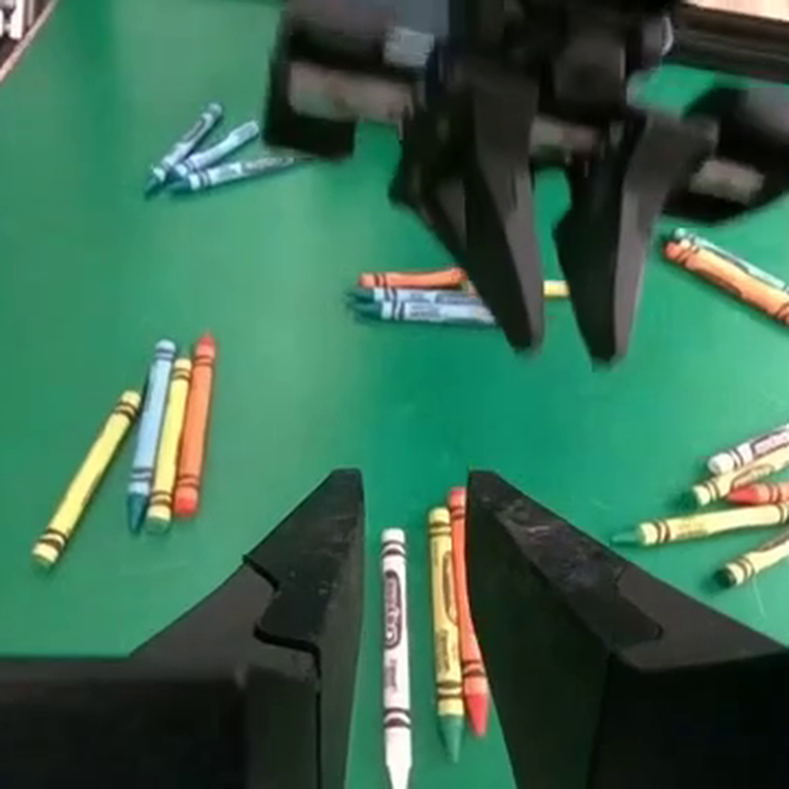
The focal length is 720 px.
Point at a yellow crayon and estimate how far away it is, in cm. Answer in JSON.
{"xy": [49, 546], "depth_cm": 25.5}
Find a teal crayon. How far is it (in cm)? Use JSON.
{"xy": [156, 386], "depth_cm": 30.1}
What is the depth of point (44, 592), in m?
0.25
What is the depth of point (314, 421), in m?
0.31
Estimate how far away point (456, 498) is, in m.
0.29
